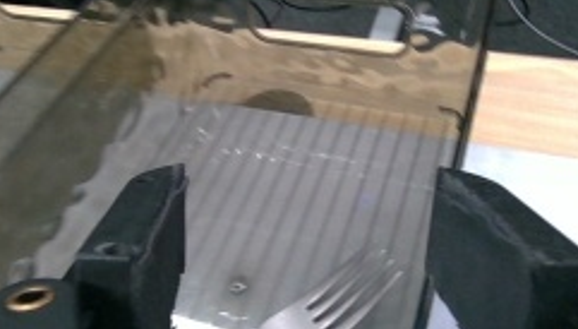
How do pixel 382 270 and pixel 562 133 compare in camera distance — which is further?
pixel 562 133

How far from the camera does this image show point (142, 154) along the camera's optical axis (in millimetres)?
268

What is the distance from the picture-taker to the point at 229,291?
0.224m

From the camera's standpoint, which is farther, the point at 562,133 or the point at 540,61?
the point at 540,61

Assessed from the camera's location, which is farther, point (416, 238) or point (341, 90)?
point (341, 90)

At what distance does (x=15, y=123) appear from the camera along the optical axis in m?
0.215

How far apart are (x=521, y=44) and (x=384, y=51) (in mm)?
1124

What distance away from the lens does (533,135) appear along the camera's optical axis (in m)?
0.277

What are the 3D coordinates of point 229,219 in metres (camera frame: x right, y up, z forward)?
(-0.029, -0.026, 0.248)

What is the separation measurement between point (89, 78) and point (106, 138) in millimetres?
31

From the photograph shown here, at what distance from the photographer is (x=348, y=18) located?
1.378 meters

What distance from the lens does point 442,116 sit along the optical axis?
0.273 m

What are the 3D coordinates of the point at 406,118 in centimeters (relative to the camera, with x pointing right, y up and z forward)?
(6.1, 2.4, 27.6)

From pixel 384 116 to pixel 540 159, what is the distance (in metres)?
0.076

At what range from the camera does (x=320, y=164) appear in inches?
10.39

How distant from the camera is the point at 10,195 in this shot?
7.57 inches

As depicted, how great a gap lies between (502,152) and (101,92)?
191mm

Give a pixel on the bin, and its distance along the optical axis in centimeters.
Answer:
(456, 58), 24.8 centimeters
